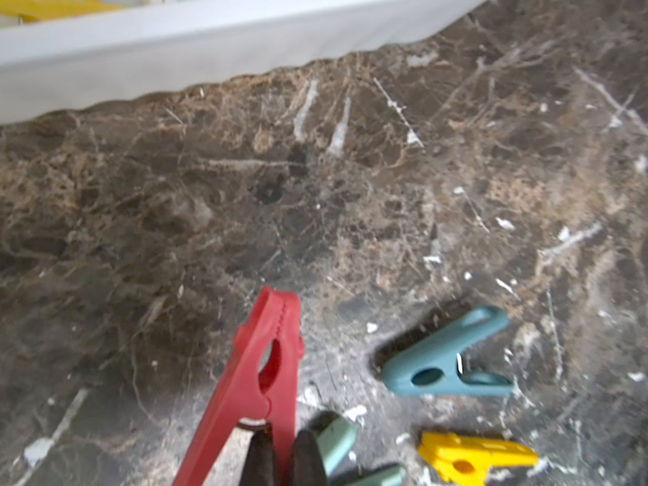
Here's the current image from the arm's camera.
(1) Please determine how far apart the red clothespin at x=252, y=372 and the spot at pixel x=145, y=348 are.
a) 67 millimetres b) 491 millimetres c) 253 millimetres d) 131 millimetres
Solution: a
(2) Report the depth value at the red clothespin at x=252, y=372.
a) 58 millimetres b) 84 millimetres c) 121 millimetres
Solution: b
(3) How far is it from the spot at pixel x=321, y=254 over to the spot at pixel x=340, y=82?
a) 67 millimetres b) 34 millimetres
Solution: a
(4) the depth at the spot at pixel x=484, y=355?
a) 287 millimetres b) 76 millimetres c) 184 millimetres d) 118 millimetres
Solution: c
(5) Relative to the camera, is the spot at pixel x=145, y=348 farther off than the spot at pixel x=321, y=254?
a) No b) Yes
Solution: a
(6) Which of the two, the spot at pixel x=266, y=25 or the spot at pixel x=397, y=378, is further from the camera?
a) the spot at pixel x=266, y=25 b) the spot at pixel x=397, y=378
Solution: b
